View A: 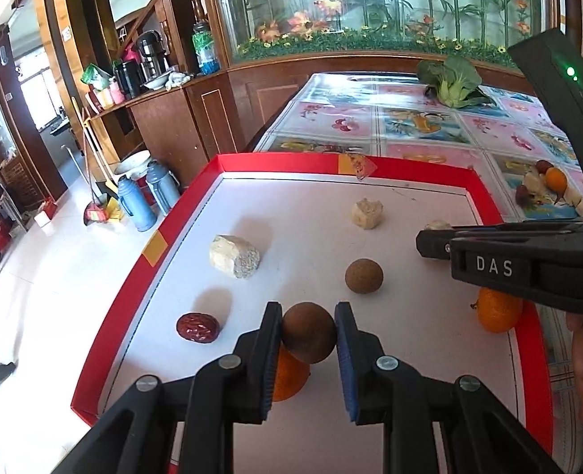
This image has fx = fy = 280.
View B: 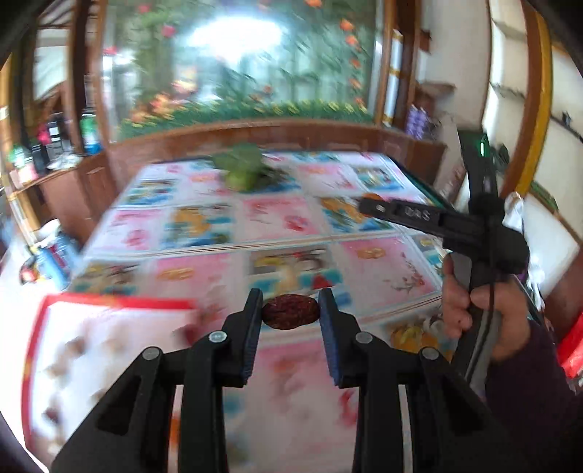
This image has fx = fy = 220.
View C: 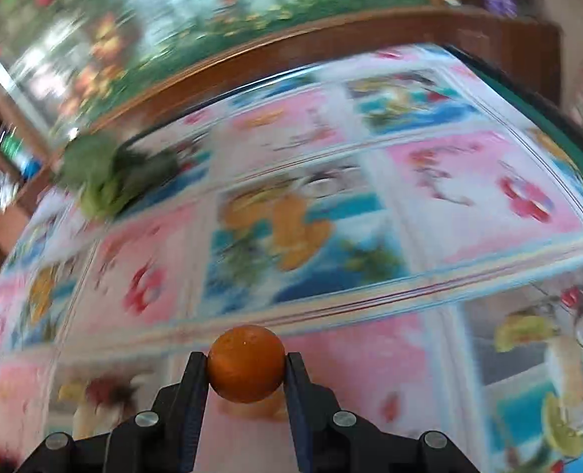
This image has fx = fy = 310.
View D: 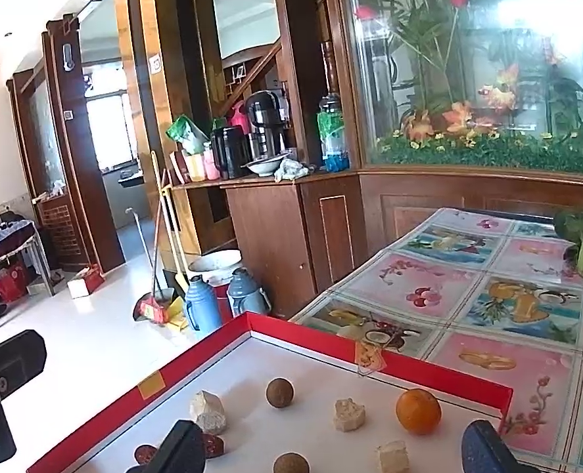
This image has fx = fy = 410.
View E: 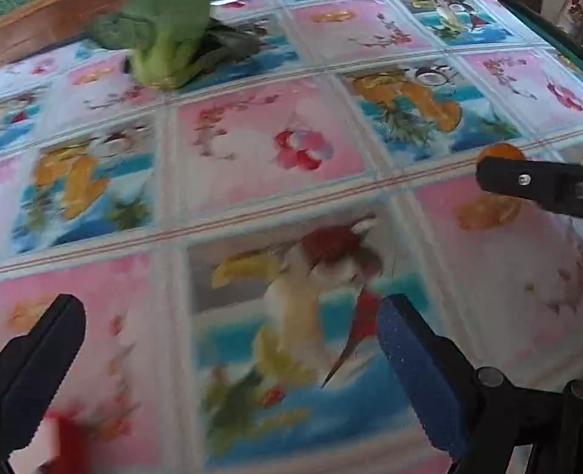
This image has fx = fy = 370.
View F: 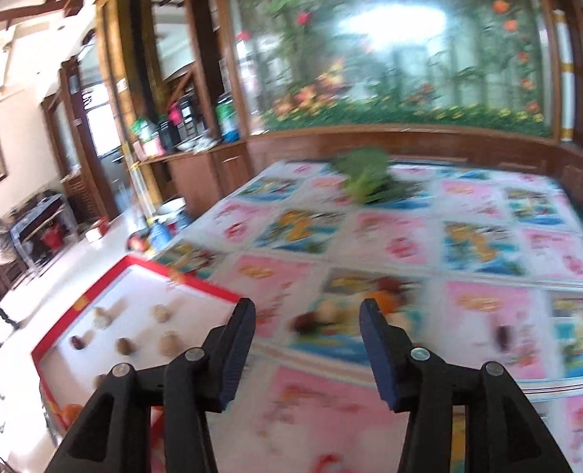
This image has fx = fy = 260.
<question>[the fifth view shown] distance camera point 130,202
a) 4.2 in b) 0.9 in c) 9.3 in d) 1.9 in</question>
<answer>c</answer>
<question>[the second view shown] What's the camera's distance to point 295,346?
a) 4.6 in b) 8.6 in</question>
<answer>b</answer>
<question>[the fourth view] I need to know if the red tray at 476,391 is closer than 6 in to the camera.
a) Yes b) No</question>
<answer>b</answer>
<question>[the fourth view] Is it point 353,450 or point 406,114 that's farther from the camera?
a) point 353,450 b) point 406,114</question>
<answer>b</answer>
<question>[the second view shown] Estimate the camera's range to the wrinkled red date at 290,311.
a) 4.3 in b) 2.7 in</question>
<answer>a</answer>
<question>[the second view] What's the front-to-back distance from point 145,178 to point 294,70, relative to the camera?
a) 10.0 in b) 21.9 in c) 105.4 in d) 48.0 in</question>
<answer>b</answer>
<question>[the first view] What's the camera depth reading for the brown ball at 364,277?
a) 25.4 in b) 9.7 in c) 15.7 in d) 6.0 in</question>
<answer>d</answer>
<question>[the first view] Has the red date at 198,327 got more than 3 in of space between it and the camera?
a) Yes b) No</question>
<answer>a</answer>
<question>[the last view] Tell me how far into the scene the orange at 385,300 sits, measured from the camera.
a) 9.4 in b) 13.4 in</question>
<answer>a</answer>
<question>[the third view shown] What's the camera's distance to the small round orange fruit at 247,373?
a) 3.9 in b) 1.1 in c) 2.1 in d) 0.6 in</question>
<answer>a</answer>
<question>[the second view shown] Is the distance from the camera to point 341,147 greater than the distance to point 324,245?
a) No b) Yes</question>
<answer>b</answer>
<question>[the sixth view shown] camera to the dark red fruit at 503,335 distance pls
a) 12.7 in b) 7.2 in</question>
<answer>b</answer>
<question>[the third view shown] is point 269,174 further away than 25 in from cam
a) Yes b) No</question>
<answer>b</answer>
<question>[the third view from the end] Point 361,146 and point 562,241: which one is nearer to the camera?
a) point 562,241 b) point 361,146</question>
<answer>a</answer>
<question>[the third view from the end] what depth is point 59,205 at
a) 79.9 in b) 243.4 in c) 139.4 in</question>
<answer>c</answer>
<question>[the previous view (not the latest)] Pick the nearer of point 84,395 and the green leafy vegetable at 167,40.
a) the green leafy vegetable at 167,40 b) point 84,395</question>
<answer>b</answer>
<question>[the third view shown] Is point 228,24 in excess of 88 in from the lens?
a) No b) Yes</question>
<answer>a</answer>
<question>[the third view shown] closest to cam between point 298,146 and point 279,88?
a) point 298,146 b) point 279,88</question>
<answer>a</answer>
